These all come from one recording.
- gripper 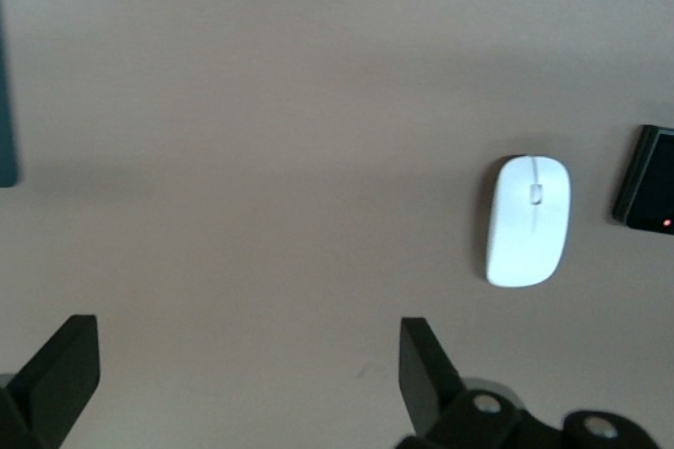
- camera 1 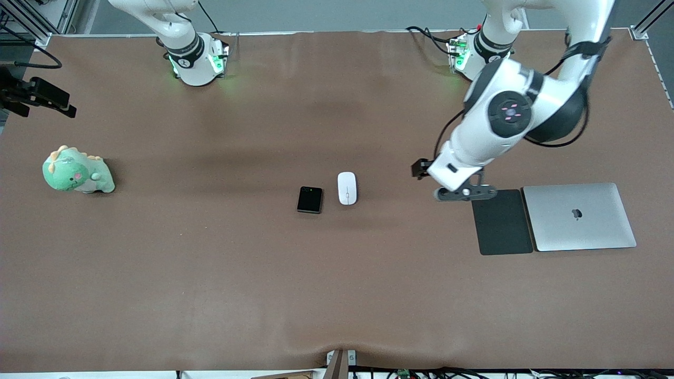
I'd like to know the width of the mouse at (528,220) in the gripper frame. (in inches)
Looks like 2.4 in.

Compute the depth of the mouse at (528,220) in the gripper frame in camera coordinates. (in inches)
Its depth is about 15.6 in.

